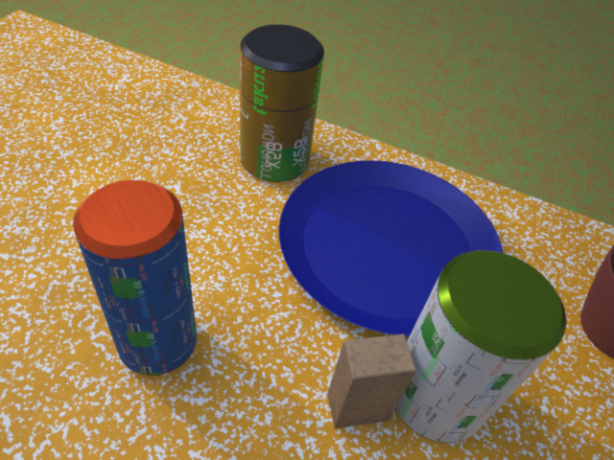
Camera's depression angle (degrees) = 48
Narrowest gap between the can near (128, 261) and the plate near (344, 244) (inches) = 3
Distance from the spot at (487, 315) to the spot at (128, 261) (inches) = 7
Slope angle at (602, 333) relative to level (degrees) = 77
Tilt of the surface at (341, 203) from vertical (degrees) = 90
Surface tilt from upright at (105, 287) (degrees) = 0
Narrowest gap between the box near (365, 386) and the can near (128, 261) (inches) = 4
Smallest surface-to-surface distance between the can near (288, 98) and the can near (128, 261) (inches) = 6
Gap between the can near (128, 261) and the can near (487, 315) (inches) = 5
